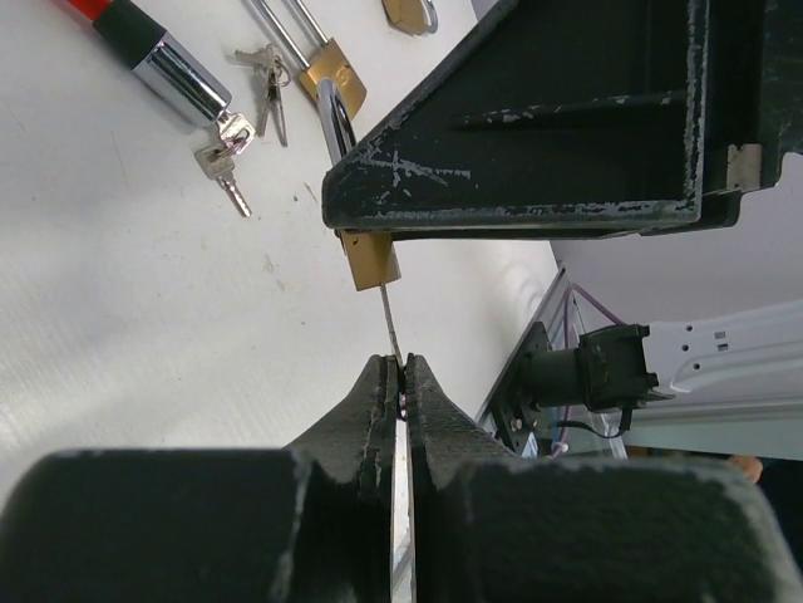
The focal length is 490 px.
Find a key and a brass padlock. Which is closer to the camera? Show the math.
Key: at (216, 160), depth ≈ 26.0 cm
Brass padlock: at (330, 63), depth ≈ 34.2 cm
Depths: 26.0 < 34.2
Closer to the camera: key
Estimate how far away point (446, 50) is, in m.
0.560
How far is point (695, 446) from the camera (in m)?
0.824
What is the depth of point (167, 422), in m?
0.214
